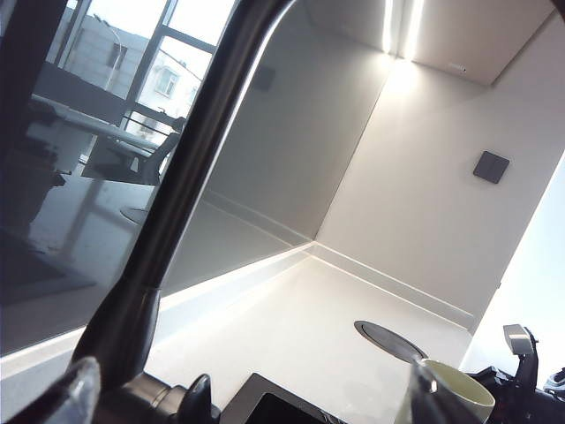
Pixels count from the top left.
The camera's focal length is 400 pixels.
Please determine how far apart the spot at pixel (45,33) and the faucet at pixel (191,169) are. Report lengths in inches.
approx. 4.3 inches

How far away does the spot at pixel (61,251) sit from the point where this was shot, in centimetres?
approx. 29.4 centimetres

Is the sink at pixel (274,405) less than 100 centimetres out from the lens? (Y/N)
Y

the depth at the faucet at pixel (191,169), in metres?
approx. 0.217 metres

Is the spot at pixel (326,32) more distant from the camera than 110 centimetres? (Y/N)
N

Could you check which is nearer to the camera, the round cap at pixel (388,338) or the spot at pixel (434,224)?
the round cap at pixel (388,338)

